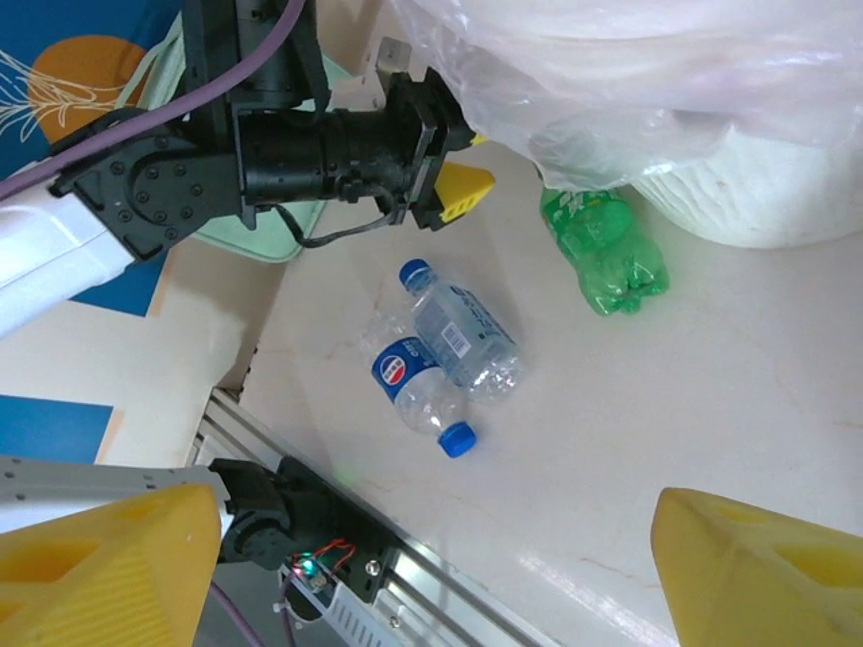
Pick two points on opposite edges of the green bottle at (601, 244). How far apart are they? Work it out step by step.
Actual span: about 5.4 cm
Edges: (569, 261), (637, 225)
Span in the image = sqrt((637 - 569)^2 + (261 - 225)^2) = 77 px
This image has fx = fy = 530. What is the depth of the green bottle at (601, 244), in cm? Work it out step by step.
Depth = focal length * actual span / span in the image = 530 * 5.4 / 77 = 37.2 cm
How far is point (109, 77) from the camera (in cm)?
59.3
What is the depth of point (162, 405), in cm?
73.2
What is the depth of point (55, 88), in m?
0.563
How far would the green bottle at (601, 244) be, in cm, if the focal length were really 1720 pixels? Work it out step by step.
Depth = focal length * actual span / span in the image = 1720 * 5.4 / 77 = 120.6 cm
